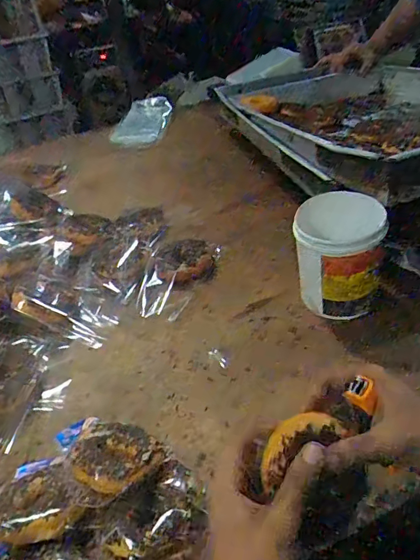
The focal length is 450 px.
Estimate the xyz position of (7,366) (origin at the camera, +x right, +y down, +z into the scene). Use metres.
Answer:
(-0.242, 0.103, 0.538)

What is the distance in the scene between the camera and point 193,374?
540 millimetres

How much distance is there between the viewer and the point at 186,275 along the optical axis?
0.679 metres

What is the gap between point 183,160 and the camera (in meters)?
1.148

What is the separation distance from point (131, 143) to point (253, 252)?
586 mm

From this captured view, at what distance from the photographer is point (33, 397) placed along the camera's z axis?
52.1 centimetres

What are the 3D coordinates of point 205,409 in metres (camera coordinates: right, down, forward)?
(-0.005, 0.146, 0.503)

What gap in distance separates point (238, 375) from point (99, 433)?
0.175m

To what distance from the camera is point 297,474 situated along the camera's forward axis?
0.924 feet

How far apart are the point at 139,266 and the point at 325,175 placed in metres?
0.301

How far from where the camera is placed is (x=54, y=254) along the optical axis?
0.699 metres

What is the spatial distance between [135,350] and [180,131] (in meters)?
0.695

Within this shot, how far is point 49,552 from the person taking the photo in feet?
1.242

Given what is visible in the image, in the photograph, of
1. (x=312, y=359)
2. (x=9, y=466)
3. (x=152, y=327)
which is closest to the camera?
(x=9, y=466)

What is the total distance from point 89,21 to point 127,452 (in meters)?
1.141

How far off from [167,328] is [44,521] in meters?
0.281

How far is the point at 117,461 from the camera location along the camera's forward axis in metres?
0.405

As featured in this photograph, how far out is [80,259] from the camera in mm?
697

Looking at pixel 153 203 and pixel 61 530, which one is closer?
pixel 61 530

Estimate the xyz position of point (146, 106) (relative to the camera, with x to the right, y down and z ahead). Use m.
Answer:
(-0.184, -0.499, 1.292)

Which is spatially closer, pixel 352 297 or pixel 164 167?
pixel 352 297

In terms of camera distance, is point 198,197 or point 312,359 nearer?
point 312,359

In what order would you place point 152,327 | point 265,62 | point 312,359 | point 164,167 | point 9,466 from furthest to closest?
1. point 265,62
2. point 164,167
3. point 152,327
4. point 312,359
5. point 9,466
